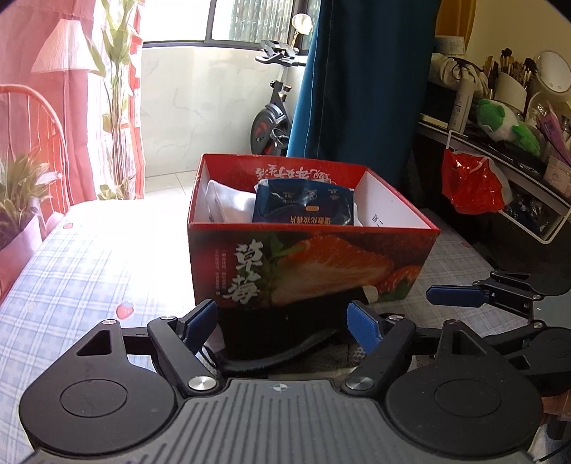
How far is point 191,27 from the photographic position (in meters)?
1.483

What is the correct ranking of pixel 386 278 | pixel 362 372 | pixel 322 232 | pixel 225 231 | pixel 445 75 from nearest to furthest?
pixel 362 372, pixel 225 231, pixel 322 232, pixel 386 278, pixel 445 75

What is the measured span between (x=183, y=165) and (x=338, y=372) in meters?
2.065

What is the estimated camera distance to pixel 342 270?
30.6cm

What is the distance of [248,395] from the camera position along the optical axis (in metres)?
0.053

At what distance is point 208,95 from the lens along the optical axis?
1774 mm

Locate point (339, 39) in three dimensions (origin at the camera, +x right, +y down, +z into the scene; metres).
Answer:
(0.113, -0.399, 0.442)

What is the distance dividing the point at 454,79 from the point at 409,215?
49.4 centimetres

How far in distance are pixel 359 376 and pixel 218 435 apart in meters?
0.039

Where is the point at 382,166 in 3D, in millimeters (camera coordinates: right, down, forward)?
(237, -161, 610)

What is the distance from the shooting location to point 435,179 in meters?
0.709

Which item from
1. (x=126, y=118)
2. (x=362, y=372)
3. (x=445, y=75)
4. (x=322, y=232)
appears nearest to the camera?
(x=362, y=372)

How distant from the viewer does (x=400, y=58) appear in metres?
0.447

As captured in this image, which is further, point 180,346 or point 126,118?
point 126,118

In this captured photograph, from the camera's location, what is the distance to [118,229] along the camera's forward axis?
424 millimetres

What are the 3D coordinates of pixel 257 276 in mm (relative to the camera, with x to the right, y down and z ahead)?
(-30, 47, 284)

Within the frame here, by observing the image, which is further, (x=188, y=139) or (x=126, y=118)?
(x=188, y=139)

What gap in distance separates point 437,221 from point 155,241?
2.236ft

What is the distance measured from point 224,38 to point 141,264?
81.37 inches

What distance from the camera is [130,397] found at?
4.5 centimetres

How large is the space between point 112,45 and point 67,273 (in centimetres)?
64.3

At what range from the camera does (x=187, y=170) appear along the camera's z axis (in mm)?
2010
